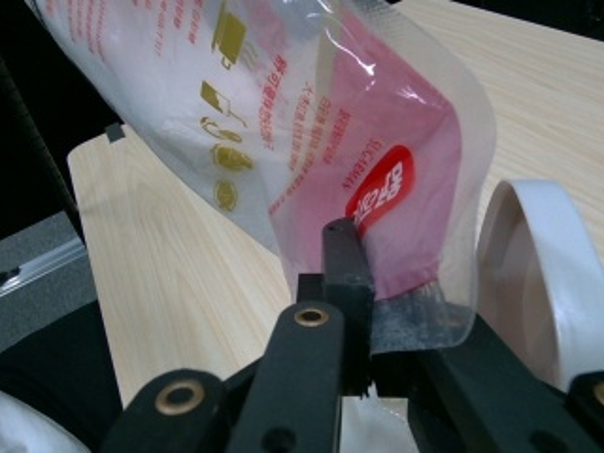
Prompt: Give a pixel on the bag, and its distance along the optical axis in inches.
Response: (301, 121), 4.9 inches

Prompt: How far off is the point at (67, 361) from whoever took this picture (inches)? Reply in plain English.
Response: Along the camera's viewing axis, the point at (67, 361) is 16.0 inches out.

